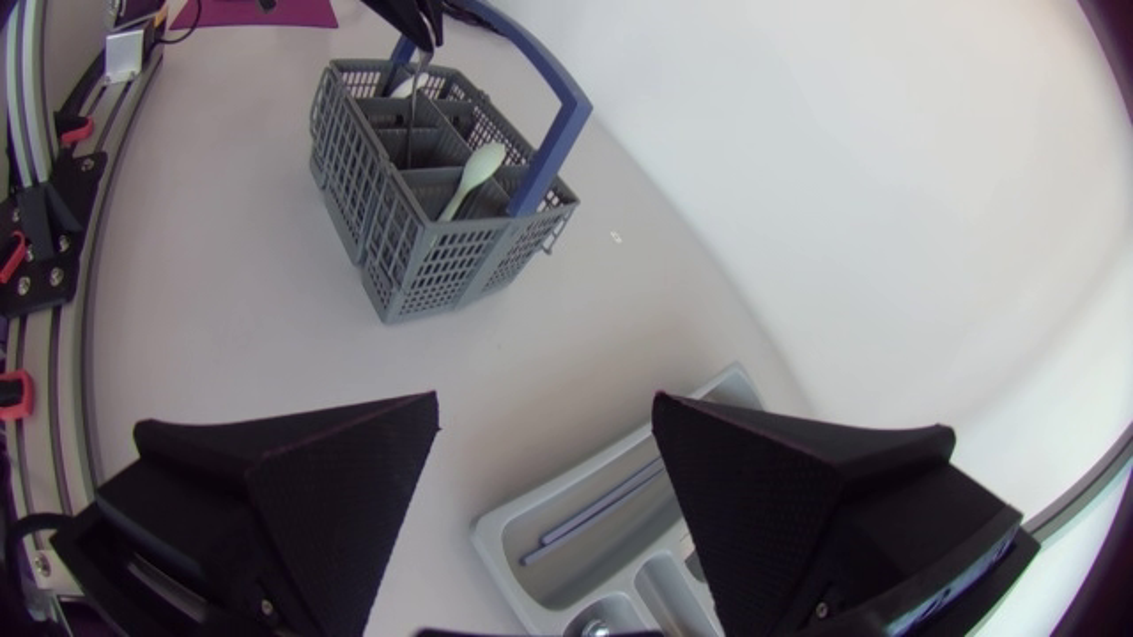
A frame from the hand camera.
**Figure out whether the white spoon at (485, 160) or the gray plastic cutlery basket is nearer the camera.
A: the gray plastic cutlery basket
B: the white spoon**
A

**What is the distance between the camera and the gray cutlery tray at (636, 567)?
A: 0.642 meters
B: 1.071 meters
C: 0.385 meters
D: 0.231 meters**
D

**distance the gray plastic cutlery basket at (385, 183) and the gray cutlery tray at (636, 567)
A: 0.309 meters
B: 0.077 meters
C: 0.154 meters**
A

